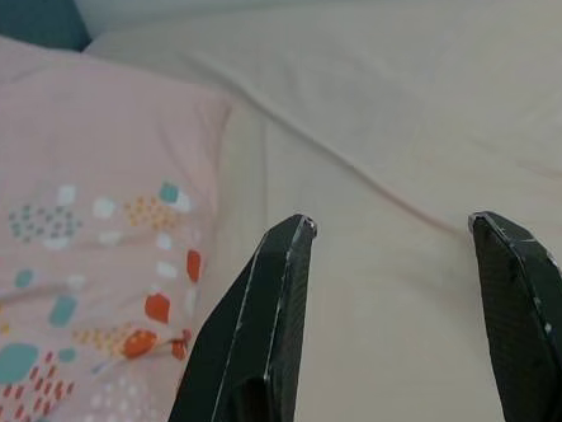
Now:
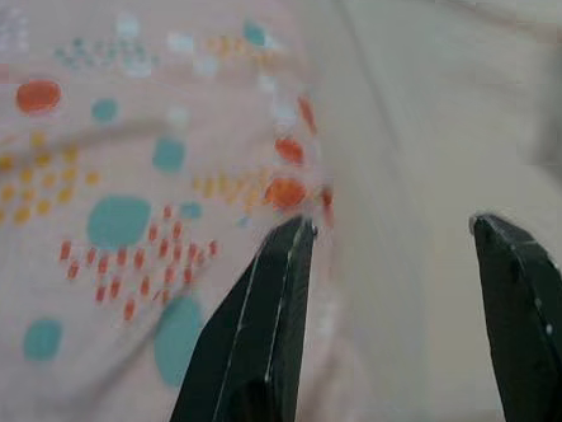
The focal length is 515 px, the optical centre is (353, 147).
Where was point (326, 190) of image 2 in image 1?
[178, 335]
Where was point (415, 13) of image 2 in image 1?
[315, 169]
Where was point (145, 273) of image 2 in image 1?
[21, 403]
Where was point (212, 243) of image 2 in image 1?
[70, 384]
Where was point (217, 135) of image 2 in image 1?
[103, 294]
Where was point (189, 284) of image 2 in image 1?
[47, 412]
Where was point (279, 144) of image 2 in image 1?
[149, 301]
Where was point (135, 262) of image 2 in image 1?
[15, 394]
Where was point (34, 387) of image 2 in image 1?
out of view
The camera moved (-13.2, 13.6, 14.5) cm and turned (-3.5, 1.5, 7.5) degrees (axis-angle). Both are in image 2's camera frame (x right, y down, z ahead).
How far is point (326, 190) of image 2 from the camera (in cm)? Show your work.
Same point in image 1: (178, 335)
Lens distortion: small
With the camera's turn undone = (178, 335) rotated by (3.5, -1.5, -7.5) degrees = (191, 323)
Shift in x = 191 − 326 = -135 px
Pixels from centre = 191 − 353 = -162 px
Depth = (focal length × move right − pixels from centre × move ahead) / shift = (515 × (-13.2) − (-162) × 14.5) / (-135) = (-6798 − (-2349)) / (-135) = -4449 / (-135) = 33.0 cm
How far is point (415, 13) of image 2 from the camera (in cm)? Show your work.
Same point in image 1: (315, 169)
Lens distortion: small
With the camera's turn undone = (315, 169) rotated by (3.5, -1.5, -7.5) degrees = (303, 143)
Shift in y = 143 − 13 = 130 px
Pixels from centre = 143 − 147 = -4 px
Depth = (focal length × move down − pixels from centre × move ahead) / shift = (515 × 13.6 − (-4) × 14.5) / 130 = (7004 − (-58)) / 130 = 7062 / 130 = 54.3 cm
